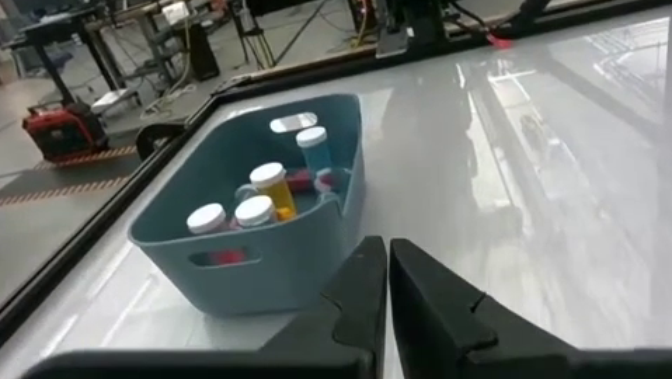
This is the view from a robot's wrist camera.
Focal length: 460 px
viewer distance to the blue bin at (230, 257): 31.4 centimeters
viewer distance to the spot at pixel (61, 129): 297.6 centimeters
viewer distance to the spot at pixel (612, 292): 26.2 centimeters
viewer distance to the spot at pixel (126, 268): 43.5 centimeters
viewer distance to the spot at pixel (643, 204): 30.7 centimeters
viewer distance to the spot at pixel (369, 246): 9.9 centimeters
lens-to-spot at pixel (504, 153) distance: 39.9 centimeters
